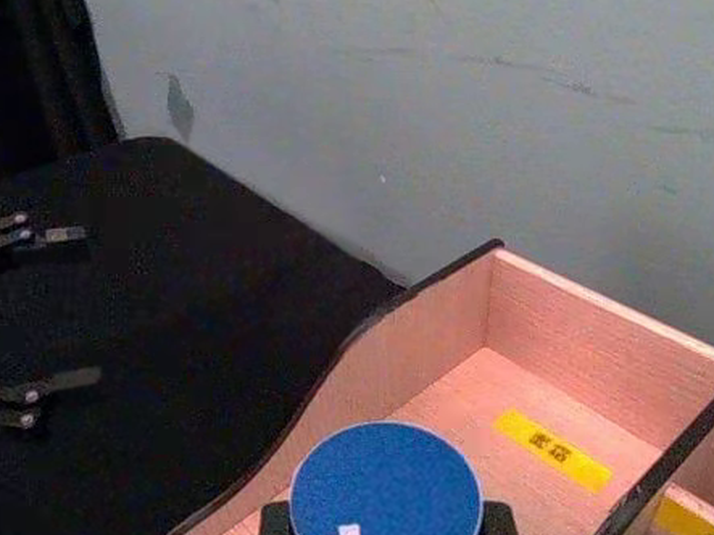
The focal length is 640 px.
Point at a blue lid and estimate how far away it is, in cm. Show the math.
Pixel: (381, 505)
Opposite edges: (289, 505), (482, 505)
Size in the image = 482 - 289 = 193 px
Real size ~ 4.4 cm
Distance = focal length * real size / size in the image = 640 * 4.4 / 193 = 14.6 cm
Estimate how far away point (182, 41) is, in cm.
60.3
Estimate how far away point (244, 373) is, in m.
0.42
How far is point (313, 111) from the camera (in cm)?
48.7
